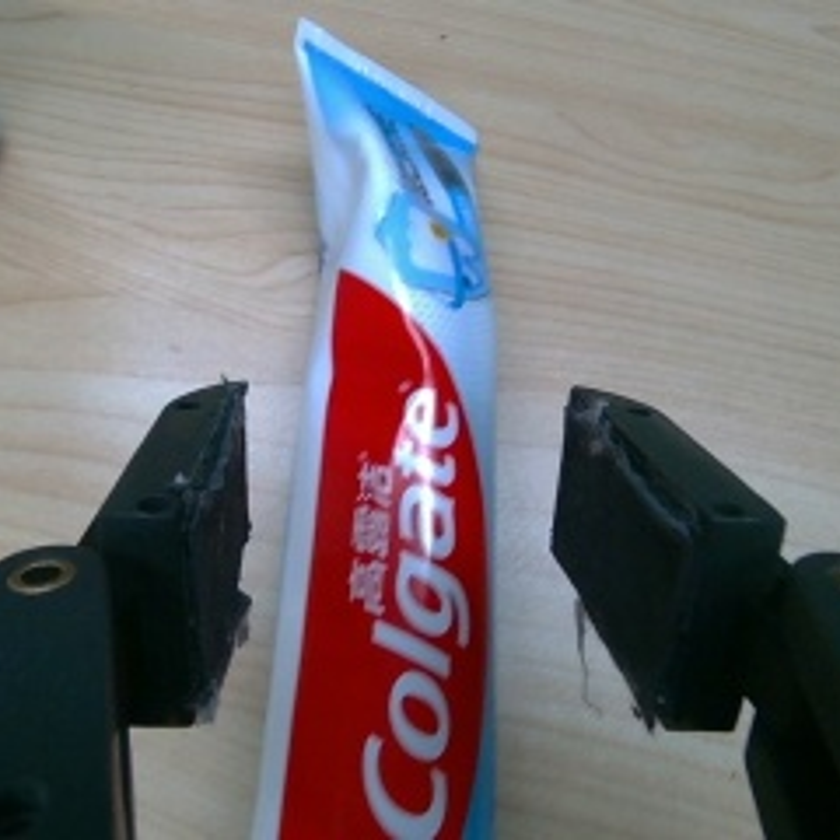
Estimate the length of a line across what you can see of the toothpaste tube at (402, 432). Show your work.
Real size ≈ 3.4 cm
Edge pixels: (302, 432), (491, 433)
Size in pixels = √((491 - 302)² + (433 - 432)²) = 189 px
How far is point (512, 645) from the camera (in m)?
0.153
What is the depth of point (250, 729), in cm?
14.6
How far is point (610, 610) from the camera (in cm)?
9.0
